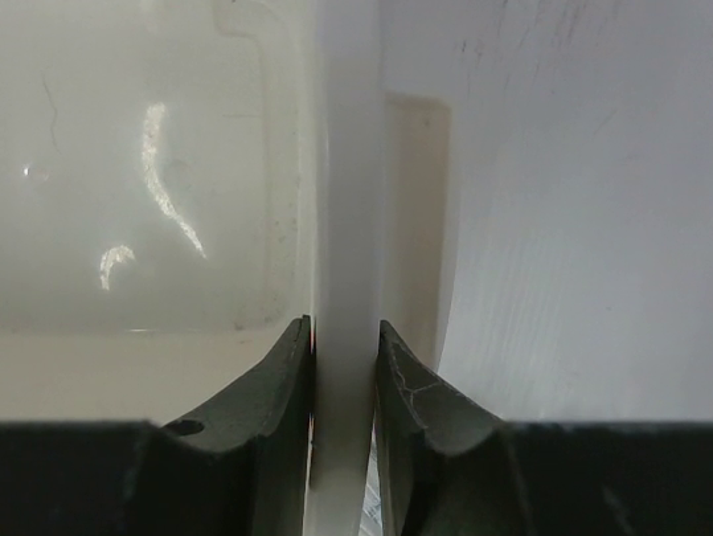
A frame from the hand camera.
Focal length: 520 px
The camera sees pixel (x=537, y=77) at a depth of 26.8 cm.
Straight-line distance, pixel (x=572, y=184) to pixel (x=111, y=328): 27.4 cm.
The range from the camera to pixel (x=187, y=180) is 27.4 cm.
